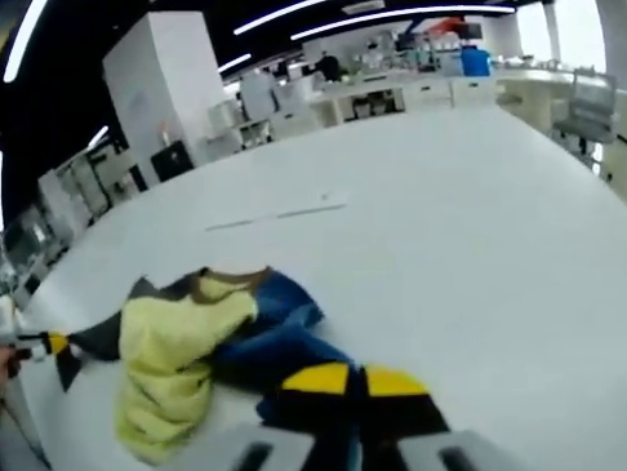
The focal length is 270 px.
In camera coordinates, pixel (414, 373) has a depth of 0.2 m.
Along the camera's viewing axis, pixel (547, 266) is 0.2 m out.
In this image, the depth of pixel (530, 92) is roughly 1.9 m.
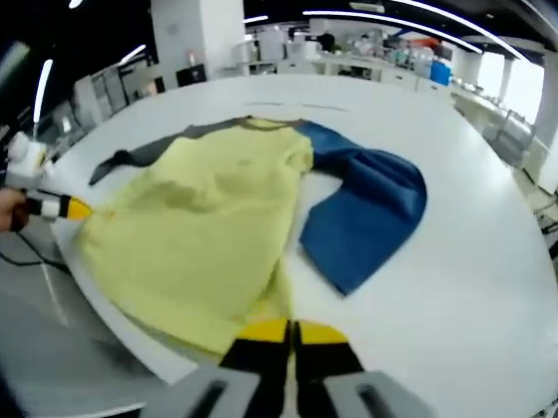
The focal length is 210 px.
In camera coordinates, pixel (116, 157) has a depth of 0.4 m.
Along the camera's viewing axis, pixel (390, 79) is 1.7 m out.
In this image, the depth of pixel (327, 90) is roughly 0.6 m.
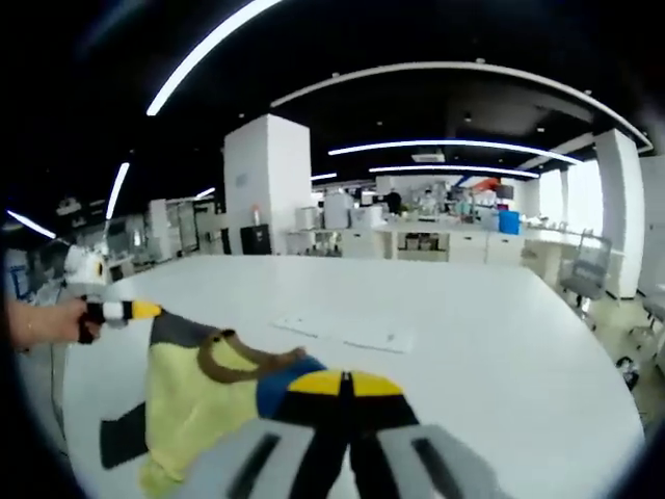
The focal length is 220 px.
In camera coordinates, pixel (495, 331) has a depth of 0.3 m.
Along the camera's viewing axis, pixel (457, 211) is 5.0 m out.
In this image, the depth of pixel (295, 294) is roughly 0.6 m.
